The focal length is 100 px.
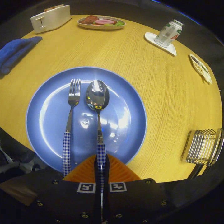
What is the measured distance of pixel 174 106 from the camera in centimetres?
20.9

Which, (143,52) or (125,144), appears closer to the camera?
(125,144)

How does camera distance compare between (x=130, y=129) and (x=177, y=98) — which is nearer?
(x=130, y=129)

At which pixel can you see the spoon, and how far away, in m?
(97, 96), 0.156 m

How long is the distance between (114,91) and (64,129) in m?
0.115

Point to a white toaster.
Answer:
(50, 18)

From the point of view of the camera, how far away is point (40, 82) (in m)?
0.165

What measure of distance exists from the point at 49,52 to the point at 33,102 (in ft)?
0.588

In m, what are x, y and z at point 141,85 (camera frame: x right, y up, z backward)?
(0.066, 0.066, -0.203)

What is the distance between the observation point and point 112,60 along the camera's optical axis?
206 mm

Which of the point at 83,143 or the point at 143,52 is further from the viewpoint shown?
the point at 143,52

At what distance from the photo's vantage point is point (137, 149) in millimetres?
150

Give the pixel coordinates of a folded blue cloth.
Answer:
(8,56)

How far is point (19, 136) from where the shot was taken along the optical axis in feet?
0.440

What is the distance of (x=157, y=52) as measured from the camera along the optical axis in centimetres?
24.7

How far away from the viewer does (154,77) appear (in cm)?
21.6

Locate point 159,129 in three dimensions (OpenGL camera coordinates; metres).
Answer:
(0.100, -0.040, -0.191)

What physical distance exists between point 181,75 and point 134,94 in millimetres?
234

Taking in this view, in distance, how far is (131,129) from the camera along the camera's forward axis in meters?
0.169

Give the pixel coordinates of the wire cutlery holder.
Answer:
(202, 146)

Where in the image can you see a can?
(168, 32)

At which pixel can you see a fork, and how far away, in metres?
(70, 118), 0.149 metres

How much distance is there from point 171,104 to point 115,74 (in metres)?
0.156
